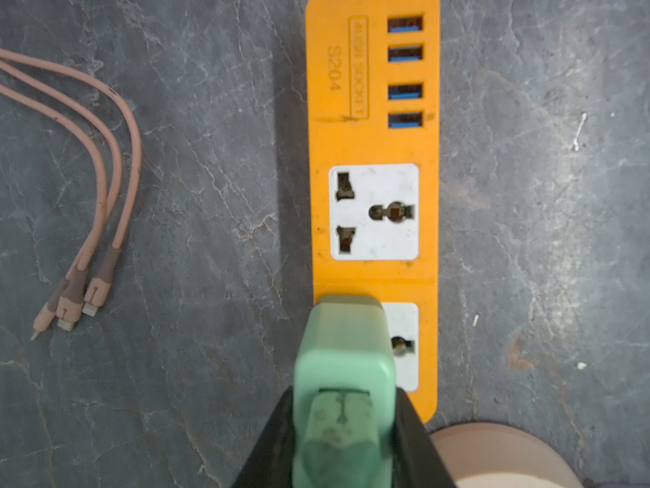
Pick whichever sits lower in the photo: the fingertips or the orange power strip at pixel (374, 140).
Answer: the fingertips
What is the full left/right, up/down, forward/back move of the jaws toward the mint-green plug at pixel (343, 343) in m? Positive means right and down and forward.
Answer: (0.001, -0.028, -0.004)
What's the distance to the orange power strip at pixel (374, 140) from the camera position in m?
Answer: 0.113
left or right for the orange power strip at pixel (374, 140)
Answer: right
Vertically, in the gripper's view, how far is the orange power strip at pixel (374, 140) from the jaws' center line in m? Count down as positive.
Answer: -0.064
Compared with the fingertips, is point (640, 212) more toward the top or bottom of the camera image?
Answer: top
